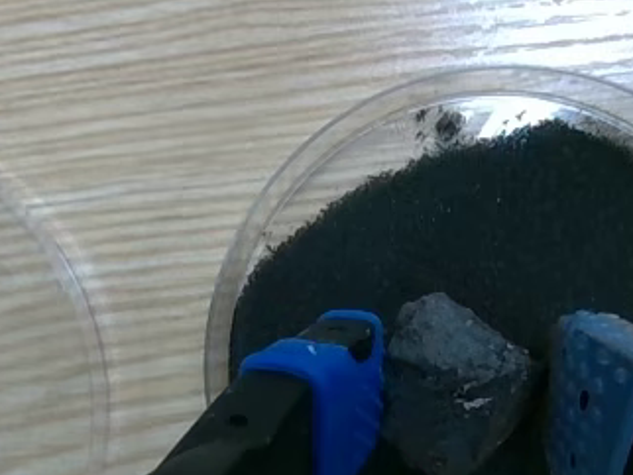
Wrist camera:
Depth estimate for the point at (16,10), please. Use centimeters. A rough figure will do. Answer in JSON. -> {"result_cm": 14}
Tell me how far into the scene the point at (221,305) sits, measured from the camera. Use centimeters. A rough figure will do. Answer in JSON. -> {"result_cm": 14}
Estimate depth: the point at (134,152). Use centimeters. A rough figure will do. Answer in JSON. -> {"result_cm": 14}
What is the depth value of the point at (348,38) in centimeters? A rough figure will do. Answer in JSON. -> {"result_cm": 14}
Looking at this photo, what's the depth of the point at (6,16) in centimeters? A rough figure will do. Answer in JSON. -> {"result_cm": 14}
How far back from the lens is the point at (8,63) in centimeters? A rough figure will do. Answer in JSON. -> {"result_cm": 14}
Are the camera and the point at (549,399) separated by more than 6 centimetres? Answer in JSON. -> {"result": true}
